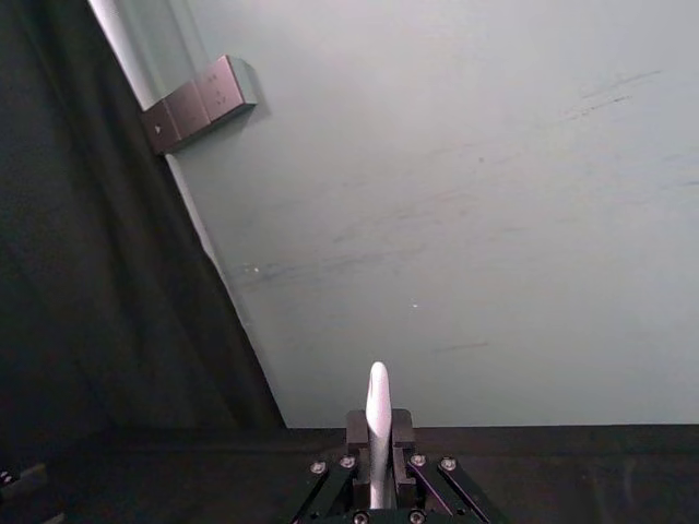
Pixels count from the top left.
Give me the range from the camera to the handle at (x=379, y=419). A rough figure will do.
0.15 meters

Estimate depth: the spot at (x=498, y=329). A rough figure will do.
0.72 meters

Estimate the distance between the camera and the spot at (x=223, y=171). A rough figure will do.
0.87 meters

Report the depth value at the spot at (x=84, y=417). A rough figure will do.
0.81 meters

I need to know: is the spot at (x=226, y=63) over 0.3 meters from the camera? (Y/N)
Y

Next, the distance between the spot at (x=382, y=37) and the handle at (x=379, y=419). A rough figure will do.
0.65 meters

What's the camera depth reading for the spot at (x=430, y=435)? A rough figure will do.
0.44 meters

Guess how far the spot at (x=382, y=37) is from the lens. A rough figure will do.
0.66 meters

